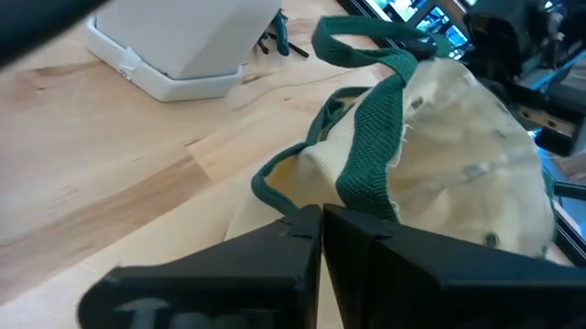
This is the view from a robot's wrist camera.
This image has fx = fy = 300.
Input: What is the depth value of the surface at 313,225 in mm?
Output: Approximately 81 mm
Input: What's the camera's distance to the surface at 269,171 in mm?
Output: Approximately 134 mm
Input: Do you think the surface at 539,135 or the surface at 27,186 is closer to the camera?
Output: The surface at 27,186
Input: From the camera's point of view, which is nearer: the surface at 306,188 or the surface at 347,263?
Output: The surface at 347,263
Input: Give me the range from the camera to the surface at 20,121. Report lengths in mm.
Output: Approximately 177 mm
